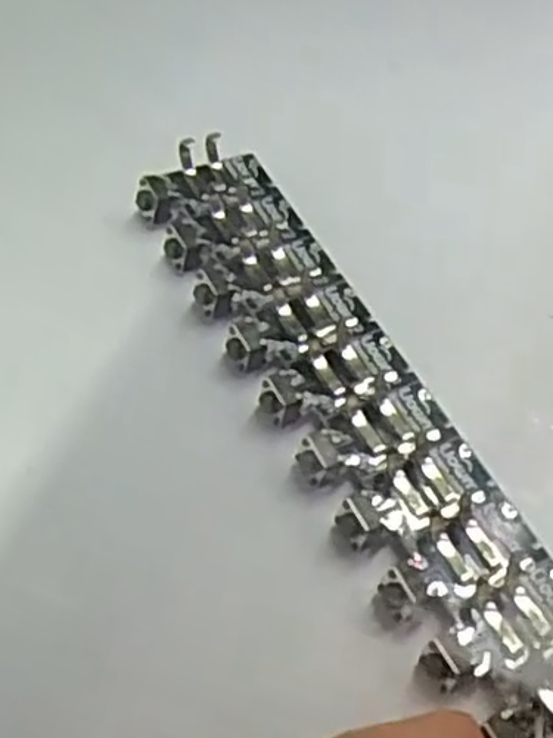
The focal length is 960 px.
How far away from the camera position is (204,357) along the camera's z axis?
15.0 centimetres

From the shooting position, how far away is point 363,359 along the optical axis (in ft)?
0.482

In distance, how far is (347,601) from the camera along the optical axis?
129 millimetres

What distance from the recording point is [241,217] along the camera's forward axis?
16.4 centimetres

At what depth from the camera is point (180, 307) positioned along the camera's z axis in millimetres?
155

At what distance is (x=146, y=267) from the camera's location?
15.9cm

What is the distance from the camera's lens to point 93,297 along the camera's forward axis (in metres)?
0.161

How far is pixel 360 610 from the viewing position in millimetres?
128

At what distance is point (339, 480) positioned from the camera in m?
0.137
